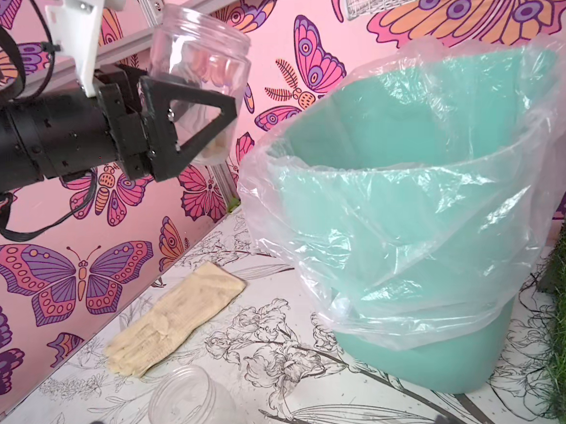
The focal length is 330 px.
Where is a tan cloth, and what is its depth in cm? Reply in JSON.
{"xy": [143, 344], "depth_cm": 55.0}
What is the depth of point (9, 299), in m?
0.593
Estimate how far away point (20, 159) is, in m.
0.229
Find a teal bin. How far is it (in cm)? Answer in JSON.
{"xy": [403, 190], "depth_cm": 20.7}
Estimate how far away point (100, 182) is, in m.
0.670
